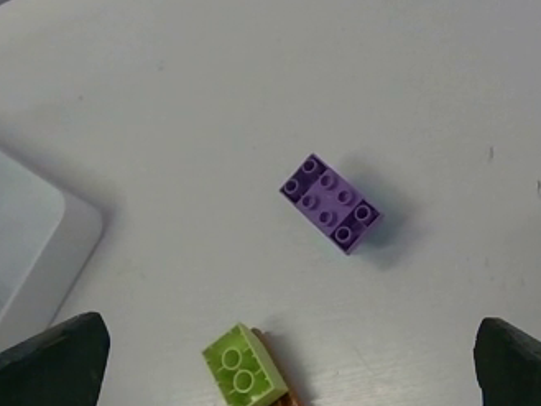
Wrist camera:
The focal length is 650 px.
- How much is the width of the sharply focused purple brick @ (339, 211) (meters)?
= 0.030
